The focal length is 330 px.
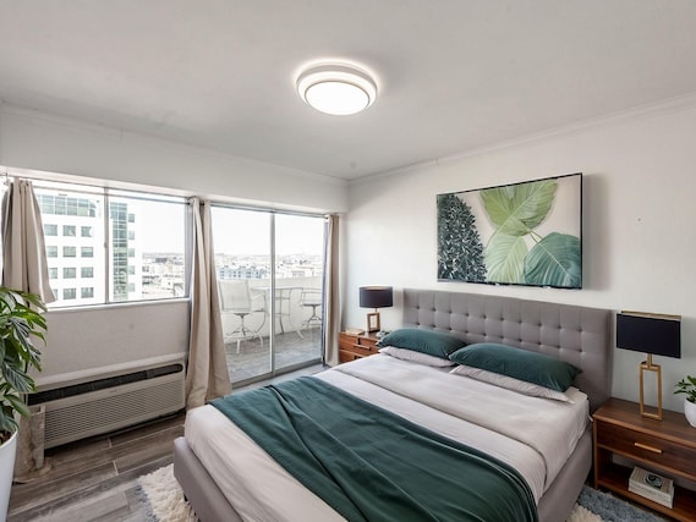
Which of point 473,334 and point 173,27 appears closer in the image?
point 173,27

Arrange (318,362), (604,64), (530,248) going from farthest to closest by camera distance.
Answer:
(318,362), (530,248), (604,64)

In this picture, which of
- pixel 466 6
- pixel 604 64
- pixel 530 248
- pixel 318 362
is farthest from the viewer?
pixel 318 362

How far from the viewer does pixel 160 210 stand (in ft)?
11.1

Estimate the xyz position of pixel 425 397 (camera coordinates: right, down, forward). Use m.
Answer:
(0.54, 0.96, 2.28)

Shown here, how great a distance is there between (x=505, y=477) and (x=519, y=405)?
32.5 inches

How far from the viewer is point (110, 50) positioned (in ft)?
5.50

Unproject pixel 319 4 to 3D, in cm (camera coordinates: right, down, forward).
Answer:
(-12, -107, 136)

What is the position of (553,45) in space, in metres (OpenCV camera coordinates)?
(1.03, -1.07, 1.62)

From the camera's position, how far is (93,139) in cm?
262

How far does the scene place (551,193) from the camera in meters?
2.68

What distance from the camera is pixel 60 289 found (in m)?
2.84

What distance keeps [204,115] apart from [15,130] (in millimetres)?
1288

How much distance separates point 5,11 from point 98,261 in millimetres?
2104

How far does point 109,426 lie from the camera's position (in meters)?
2.82

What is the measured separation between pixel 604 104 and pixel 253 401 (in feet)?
10.3

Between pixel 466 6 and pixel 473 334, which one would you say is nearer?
pixel 466 6

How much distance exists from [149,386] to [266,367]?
144cm

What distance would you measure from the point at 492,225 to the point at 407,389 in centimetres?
170

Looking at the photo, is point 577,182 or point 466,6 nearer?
point 466,6

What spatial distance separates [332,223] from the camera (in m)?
4.56

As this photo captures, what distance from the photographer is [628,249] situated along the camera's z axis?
2386 millimetres

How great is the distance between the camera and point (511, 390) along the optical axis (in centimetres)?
241
